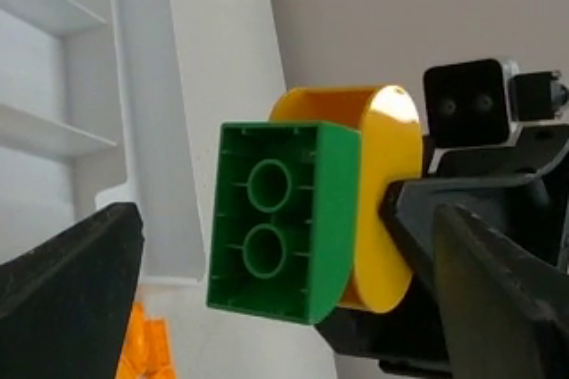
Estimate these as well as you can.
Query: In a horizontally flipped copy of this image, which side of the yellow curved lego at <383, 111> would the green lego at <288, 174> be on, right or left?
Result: right
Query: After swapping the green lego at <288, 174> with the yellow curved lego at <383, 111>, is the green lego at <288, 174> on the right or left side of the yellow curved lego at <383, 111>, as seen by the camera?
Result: right
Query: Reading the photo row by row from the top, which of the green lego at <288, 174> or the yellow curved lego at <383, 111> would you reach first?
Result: the yellow curved lego
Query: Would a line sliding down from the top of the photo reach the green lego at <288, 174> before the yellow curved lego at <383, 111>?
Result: no
